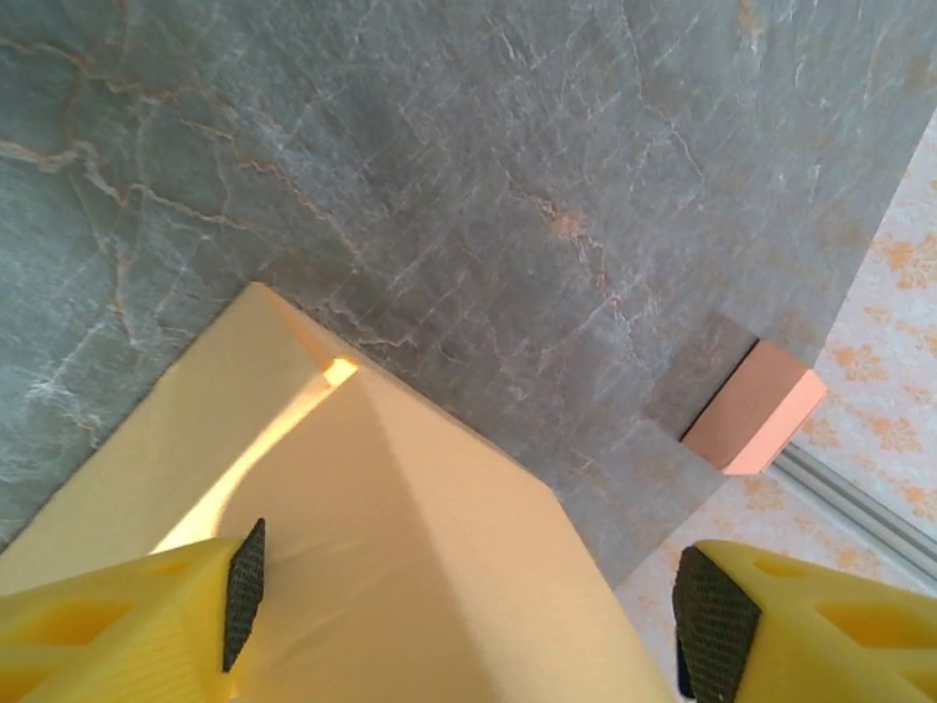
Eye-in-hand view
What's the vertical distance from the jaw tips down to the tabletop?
9.1 cm
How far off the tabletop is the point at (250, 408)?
3.7 cm
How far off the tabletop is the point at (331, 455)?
5.9 cm
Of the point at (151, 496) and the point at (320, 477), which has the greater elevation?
The point at (320, 477)
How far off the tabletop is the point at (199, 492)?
4.3 cm
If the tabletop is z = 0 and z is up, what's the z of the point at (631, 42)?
0.0 cm
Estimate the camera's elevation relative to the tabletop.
12.6 cm
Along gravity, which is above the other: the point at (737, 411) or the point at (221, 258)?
The point at (737, 411)
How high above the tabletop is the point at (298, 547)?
7.0 cm
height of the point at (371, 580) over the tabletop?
8.4 cm
